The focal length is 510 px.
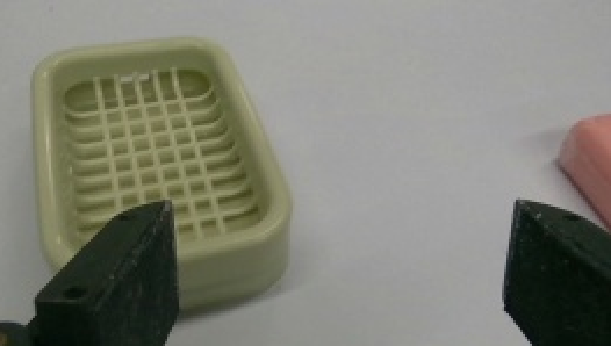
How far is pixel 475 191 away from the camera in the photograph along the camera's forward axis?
0.240 metres

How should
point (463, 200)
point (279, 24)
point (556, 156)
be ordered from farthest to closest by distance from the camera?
point (279, 24) → point (556, 156) → point (463, 200)

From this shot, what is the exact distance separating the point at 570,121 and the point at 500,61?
58mm

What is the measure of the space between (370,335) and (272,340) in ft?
0.119

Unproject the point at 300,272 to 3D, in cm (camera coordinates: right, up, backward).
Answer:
(-0.2, -4.0, -19.9)

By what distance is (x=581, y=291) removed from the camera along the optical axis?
80mm

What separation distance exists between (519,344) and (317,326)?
0.077 meters

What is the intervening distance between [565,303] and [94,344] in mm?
74

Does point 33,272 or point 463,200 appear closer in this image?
point 33,272

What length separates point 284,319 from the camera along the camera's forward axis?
0.604ft

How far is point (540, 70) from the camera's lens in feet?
1.036

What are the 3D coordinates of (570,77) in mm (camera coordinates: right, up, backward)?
(161, 58, -314)

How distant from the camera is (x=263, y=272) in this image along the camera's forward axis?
18.0 centimetres

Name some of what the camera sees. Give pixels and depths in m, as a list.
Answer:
- pale green soap dish (156,163): 0.207 m

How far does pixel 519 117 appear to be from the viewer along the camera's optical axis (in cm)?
28.2

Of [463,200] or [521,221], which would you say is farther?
[463,200]

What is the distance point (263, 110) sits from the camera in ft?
0.858

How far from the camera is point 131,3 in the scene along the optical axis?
314 mm
